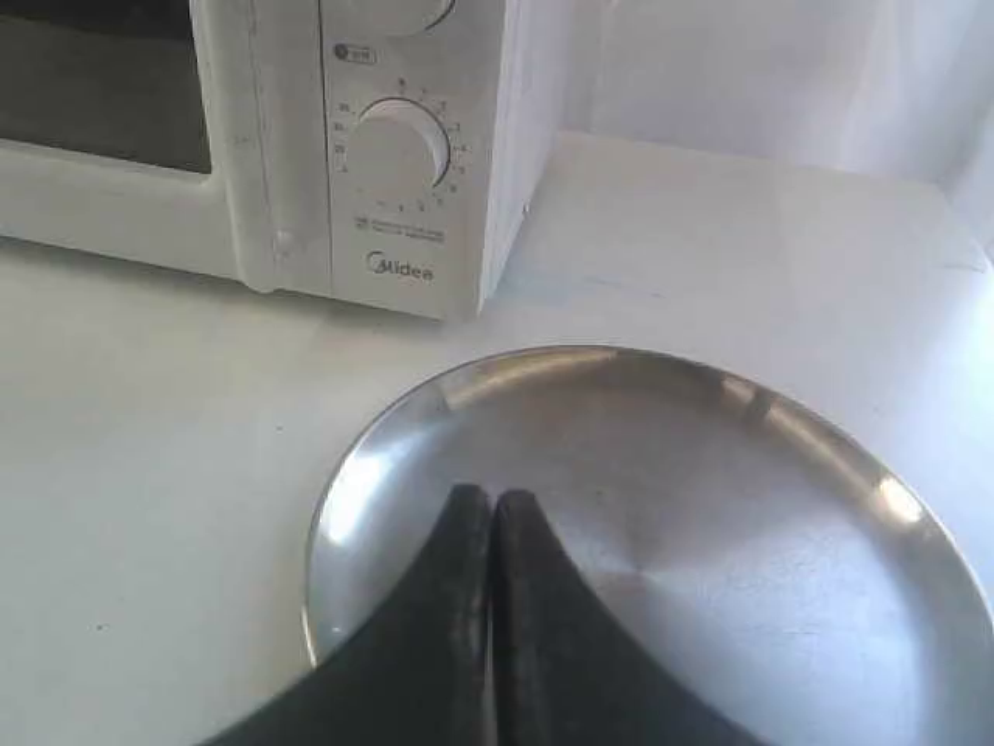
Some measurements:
The camera depth at the tray at column 699, row 515 is 335 mm.
Horizontally, the tray at column 699, row 515 is offset from the gripper to the right.
